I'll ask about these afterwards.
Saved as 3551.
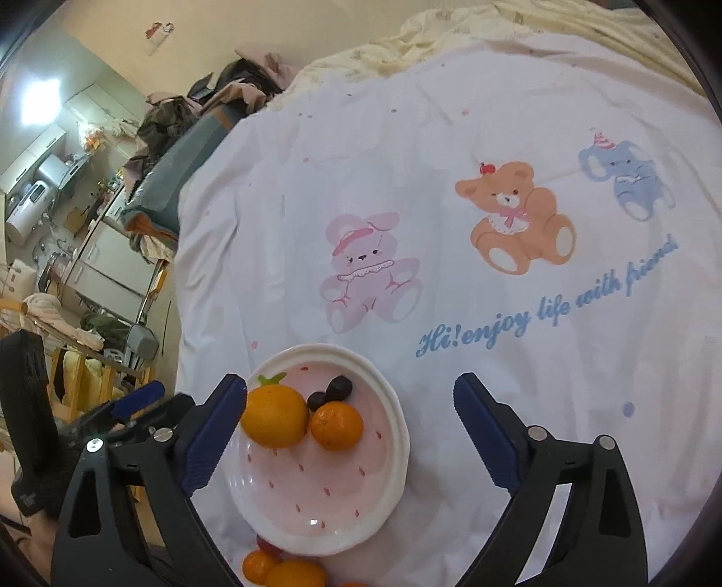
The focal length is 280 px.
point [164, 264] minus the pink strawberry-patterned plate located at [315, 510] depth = 1.964 metres
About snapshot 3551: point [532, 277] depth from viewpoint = 0.193 metres
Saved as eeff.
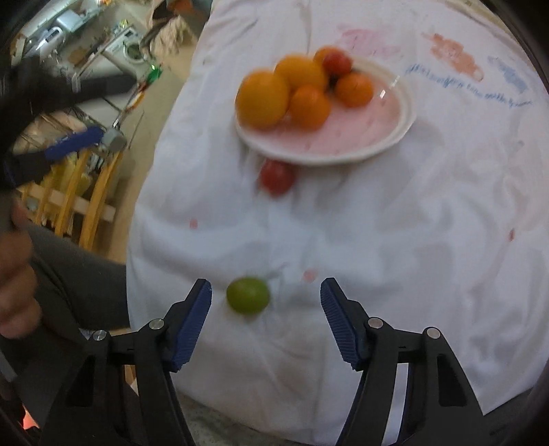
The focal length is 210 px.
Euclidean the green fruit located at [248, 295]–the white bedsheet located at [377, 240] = 0.106 metres
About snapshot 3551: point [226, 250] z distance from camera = 0.434 metres
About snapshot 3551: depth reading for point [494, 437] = 0.073 metres
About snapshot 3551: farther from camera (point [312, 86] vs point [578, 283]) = point [312, 86]
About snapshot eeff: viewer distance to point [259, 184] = 0.200 metres
